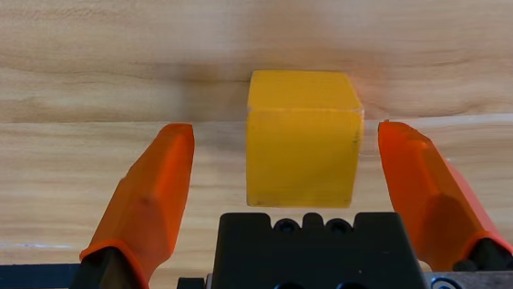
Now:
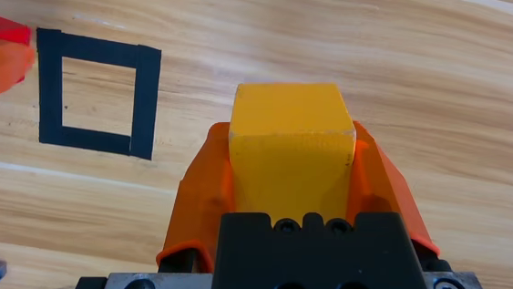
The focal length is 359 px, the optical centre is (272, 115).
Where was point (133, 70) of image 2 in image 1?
out of view
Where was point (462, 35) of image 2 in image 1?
out of view
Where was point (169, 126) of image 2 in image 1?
out of view
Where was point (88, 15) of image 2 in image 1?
[11, 240]
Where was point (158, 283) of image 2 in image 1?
on the gripper
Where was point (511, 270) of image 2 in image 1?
out of view
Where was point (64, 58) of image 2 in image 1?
out of view
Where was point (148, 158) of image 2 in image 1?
out of view
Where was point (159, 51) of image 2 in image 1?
hidden
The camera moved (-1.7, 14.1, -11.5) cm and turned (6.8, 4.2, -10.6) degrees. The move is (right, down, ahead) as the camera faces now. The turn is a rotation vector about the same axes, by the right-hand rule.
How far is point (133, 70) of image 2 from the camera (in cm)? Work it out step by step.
Match in image 1: out of view, so can't triangulate
Depth by eye: about 30.0 cm
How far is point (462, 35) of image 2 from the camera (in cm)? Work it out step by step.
Match in image 1: out of view, so can't triangulate
Depth by eye: about 29.2 cm
